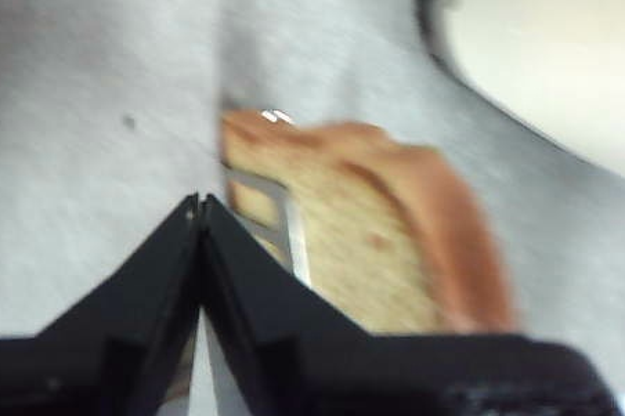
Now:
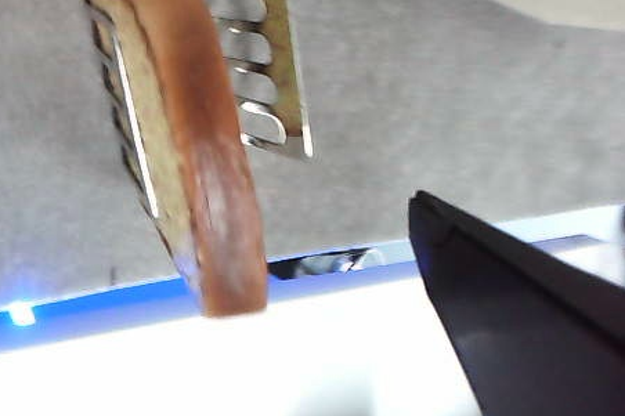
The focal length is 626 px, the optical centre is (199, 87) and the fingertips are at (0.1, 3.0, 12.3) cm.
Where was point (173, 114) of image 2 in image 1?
[454, 295]
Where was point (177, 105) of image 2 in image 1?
[460, 286]
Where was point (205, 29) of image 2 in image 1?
[470, 205]
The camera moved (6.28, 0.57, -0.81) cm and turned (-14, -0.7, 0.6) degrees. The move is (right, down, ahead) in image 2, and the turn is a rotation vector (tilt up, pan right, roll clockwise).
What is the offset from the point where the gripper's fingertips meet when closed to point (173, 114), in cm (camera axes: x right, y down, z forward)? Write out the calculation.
In image 1: (454, 295)
Lens distortion: small
Without the rotation = (454, 295) rotated by (14, 0.7, -0.6) degrees = (452, 133)
Parallax in x = 452 - 173 = 279 px
Pixels from centre = 452 - 199 = 253 px
Depth = (focal length · move right - pixels from centre · move ahead) / parallax = (626 · 6.28 - 253 · (-0.81)) / 279 = (3931.28 - (-204.93)) / 279 = 4136.21 / 279 = 14.8 cm
Right of the camera = (x - centre x) · depth / focal length = (173 - 199) · 14.8 / 626 = -0.6 cm
Down from the camera = (y - centre y) · depth / focal length = (114 - 87) · 14.8 / 626 = 0.6 cm
Offset = (right, down, depth) - fingertips = (-0.6, 0.6, 14.8) - (0.1, 3.0, 12.3) = (-0.7, -2.4, 2.5) cm
Is that point where the fingertips would close? no
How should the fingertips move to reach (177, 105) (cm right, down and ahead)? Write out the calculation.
In image 1: (460, 286)
Lens distortion: small
Without the rotation = (460, 286) rotated by (14, 0.7, -0.6) degrees = (458, 125)
Parallax in x = 458 - 177 = 281 px
Pixels from centre = 458 - 199 = 259 px
Depth = (focal length · move right - pixels from centre · move ahead) / parallax = (626 · 6.28 - 259 · (-0.81)) / 281 = (3931.28 - (-209.79)) / 281 = 4141.07 / 281 = 14.7 cm
Right of the camera = (x - centre x) · depth / focal length = (177 - 199) · 14.7 / 626 = -0.5 cm
Down from the camera = (y - centre y) · depth / focal length = (105 - 87) · 14.7 / 626 = 0.4 cm
Offset = (right, down, depth) - fingertips = (-0.5, 0.4, 14.7) - (0.1, 3.0, 12.3) = (-0.6, -2.6, 2.4) cm
Is that point where the fingertips would close? no
